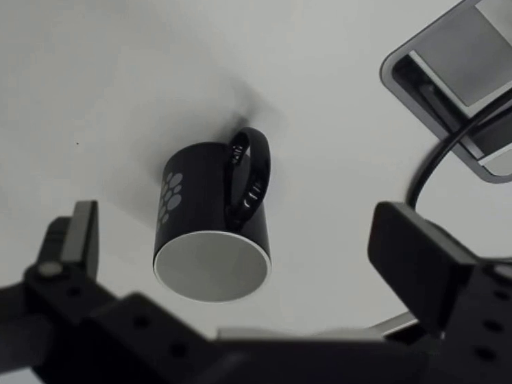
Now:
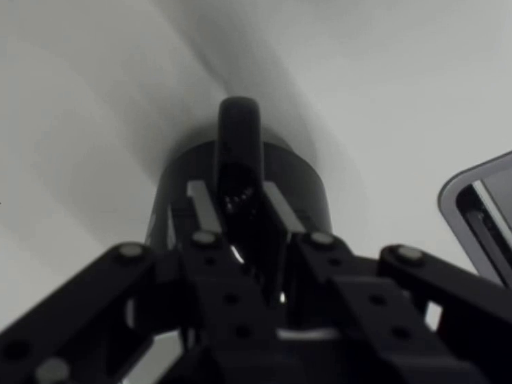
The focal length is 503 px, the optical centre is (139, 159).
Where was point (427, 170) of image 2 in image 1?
[368, 54]
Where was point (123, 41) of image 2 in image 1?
[139, 7]
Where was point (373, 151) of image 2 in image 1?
[326, 48]
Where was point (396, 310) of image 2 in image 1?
on the gripper
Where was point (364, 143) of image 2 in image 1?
[319, 44]
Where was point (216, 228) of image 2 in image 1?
on the gripper
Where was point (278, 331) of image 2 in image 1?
on the gripper
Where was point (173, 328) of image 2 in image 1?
on the gripper
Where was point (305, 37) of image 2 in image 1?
out of view
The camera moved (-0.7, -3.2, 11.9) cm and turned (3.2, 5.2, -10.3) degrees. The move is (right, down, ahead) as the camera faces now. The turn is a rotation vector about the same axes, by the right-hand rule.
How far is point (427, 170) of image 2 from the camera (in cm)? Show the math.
Same point in image 1: (368, 54)
Lens distortion: small
With the camera's turn undone = (368, 54) rotated by (-3.2, -5.2, 10.3) degrees = (325, 123)
Parallax in x = 325 − 427 = -102 px
Pixels from centre = 325 − 139 = 186 px
Depth = (focal length × move right − pixels from centre × move ahead) / parallax = (503 × (-0.7) − 186 × 11.9) / (-102) = (-352.1 − 2213.4) / (-102) = -2565.5 / (-102) = 25.2 cm
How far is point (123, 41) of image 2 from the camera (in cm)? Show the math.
Same point in image 1: (139, 7)
Lens distortion: small
With the camera's turn undone = (139, 7) rotated by (-3.2, -5.2, 10.3) degrees = (118, 35)
Parallax in y = 35 − 41 = -6 px, too small to triangulate
Depth by eye ≈ 23.5 cm
